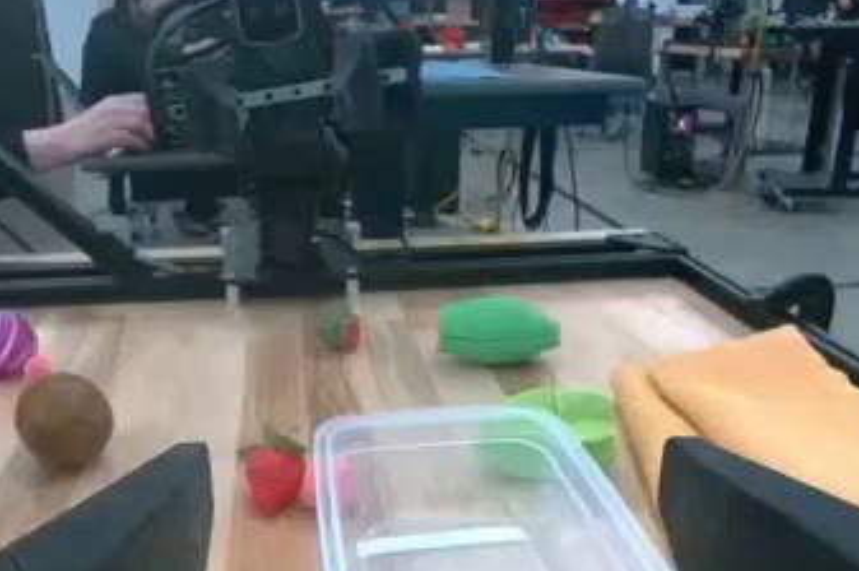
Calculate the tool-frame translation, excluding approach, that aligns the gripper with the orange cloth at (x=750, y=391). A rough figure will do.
Move the gripper 22 centimeters to the right and 15 centimeters down.

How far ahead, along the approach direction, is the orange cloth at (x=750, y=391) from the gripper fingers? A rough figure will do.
That'd be 34 centimeters.

